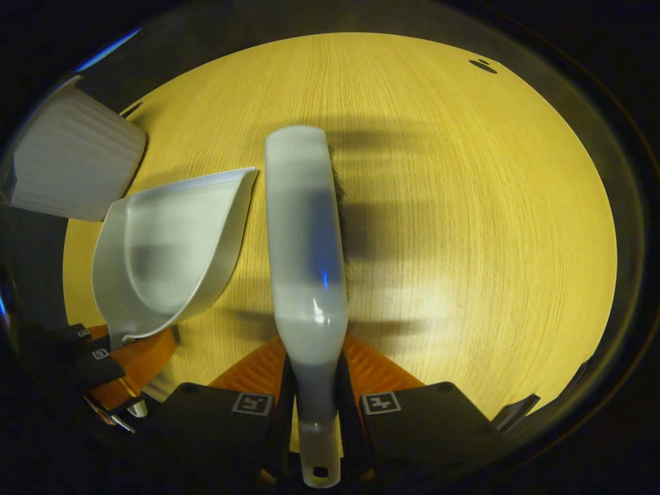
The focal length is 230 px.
Prompt: The broom at <306, 234> is how far from the camera? Tell me briefly.
Response: The range from the camera to the broom at <306, 234> is 9.6 cm.

Prompt: camera to the spot at pixel <186, 161> distance pls
Tell me briefly.
Response: In camera coordinates, the spot at pixel <186, 161> has a depth of 15.6 cm.

Prompt: How far away does the spot at pixel <447, 112> sit from the point where this was shot? Tell me briefly.
Response: From the viewpoint of this photo, the spot at pixel <447, 112> is 14.2 cm away.

Prompt: In this image, is the spot at pixel <190, 169> over 30 cm away from the camera?
Response: no

Prompt: Would the spot at pixel <332, 125> be farther from the viewpoint than the spot at pixel <306, 366>?
Response: yes

Prompt: Give the depth of the spot at pixel <300, 381> relative to the camera. Tell me briefly.
Response: The depth of the spot at pixel <300, 381> is 8.9 cm.

Prompt: 8 cm — is the spot at pixel <175, 283> closer than that to the camera?
Response: no

Prompt: how far is it the spot at pixel <186, 161> to the broom at <306, 234>
Tell me briefly.
Response: The distance separating the spot at pixel <186, 161> and the broom at <306, 234> is roughly 15.9 cm.

